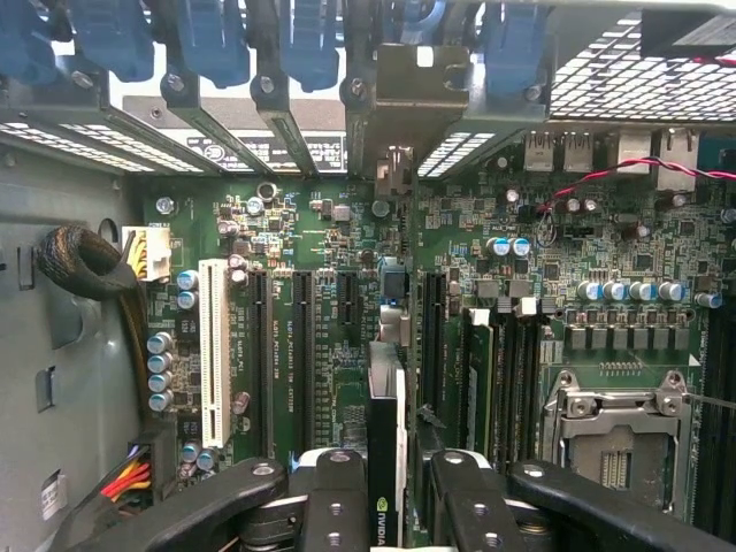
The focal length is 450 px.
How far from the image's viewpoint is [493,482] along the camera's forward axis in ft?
0.31

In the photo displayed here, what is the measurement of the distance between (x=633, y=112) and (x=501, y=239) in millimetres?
72

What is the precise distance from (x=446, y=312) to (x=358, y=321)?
43 mm

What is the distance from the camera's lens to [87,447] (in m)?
0.18

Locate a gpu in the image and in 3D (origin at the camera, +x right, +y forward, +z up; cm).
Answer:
(386,436), at (0.5, 11.9, -4.1)

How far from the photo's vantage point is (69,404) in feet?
0.55

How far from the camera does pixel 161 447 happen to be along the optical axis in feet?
0.66

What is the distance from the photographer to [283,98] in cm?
10.3

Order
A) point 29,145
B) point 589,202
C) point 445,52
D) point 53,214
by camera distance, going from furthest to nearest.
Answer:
point 589,202 → point 53,214 → point 29,145 → point 445,52

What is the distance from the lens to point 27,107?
101 mm

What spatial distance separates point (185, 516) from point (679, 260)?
23.9 cm

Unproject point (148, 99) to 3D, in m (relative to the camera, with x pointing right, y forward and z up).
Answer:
(-0.051, 0.104, 0.042)

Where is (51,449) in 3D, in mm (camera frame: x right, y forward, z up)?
(-112, 158, -59)

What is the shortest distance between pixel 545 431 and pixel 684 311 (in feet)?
0.30

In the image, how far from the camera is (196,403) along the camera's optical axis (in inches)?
8.54

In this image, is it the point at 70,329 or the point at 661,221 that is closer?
the point at 70,329

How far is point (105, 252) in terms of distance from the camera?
17.0 centimetres

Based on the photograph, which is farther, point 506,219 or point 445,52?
point 506,219
